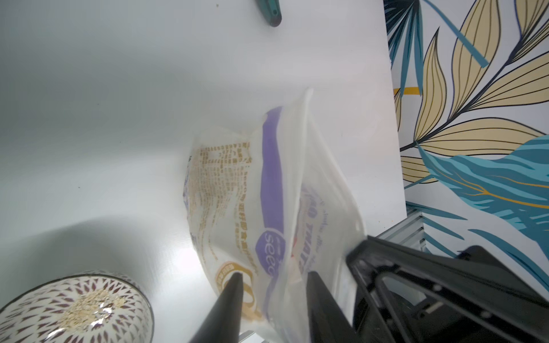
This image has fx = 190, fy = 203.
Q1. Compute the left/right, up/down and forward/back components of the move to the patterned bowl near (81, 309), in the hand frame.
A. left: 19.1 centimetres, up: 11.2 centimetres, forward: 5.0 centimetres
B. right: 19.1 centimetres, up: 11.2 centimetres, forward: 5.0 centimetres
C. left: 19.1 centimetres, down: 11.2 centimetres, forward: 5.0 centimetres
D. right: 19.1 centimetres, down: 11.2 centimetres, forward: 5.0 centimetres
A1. C.

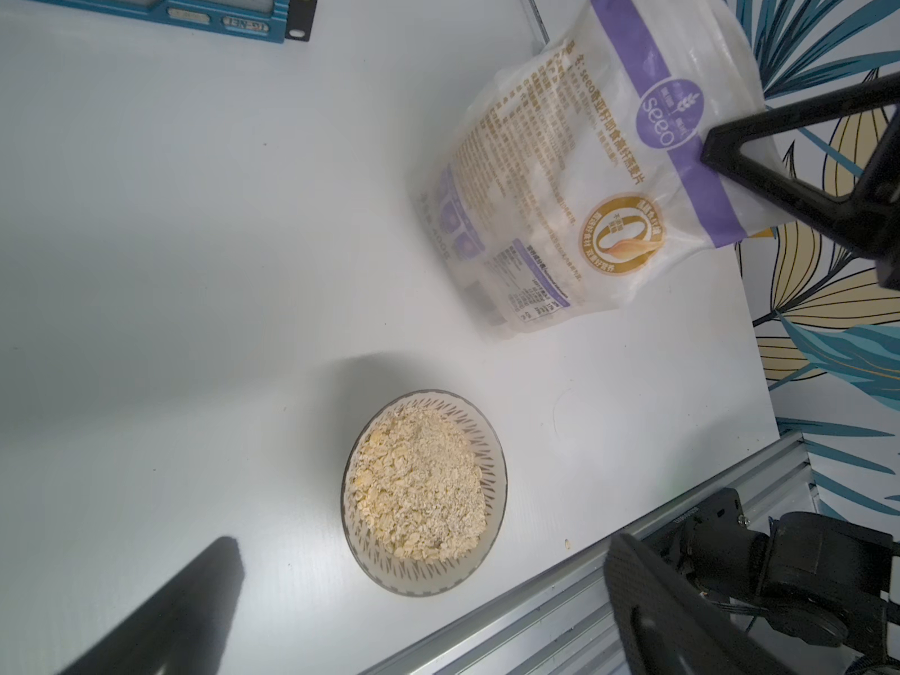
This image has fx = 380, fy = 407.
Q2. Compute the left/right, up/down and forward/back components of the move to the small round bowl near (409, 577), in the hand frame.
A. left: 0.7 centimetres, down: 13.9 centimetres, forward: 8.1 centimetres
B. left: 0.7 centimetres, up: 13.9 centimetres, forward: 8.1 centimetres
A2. A.

